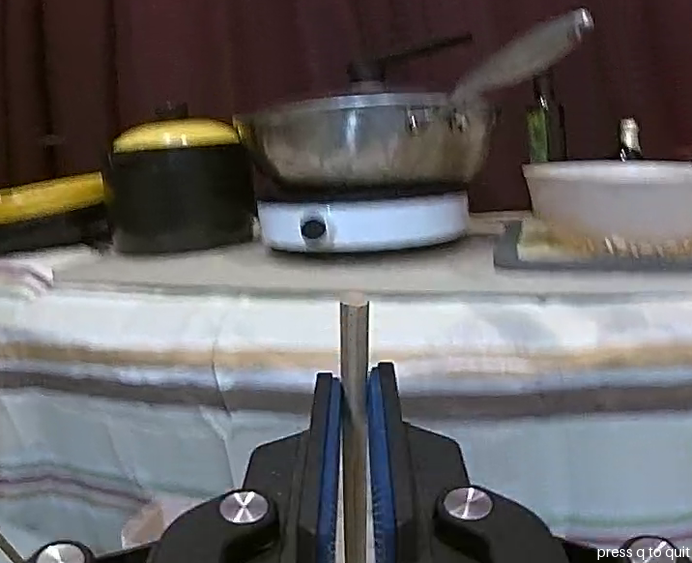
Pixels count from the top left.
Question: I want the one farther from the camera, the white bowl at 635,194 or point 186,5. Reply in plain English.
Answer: Looks like point 186,5.

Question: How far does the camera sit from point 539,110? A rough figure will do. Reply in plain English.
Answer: Roughly 78cm from the viewpoint.

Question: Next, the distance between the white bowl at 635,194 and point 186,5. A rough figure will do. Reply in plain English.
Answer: 91cm or so.

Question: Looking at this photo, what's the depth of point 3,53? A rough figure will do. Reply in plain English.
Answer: 106cm, roughly.

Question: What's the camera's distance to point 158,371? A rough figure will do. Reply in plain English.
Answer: It's 56cm away.

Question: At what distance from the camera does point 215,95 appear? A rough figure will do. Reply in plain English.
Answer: Estimated at 108cm.

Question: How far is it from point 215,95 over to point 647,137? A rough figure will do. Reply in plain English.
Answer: Around 78cm, point to point.

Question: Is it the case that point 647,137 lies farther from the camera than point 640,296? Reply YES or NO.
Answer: YES.

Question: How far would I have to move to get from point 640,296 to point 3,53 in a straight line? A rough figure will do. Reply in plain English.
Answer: roughly 126cm

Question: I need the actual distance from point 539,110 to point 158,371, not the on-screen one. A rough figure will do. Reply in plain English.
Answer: Looks like 61cm.

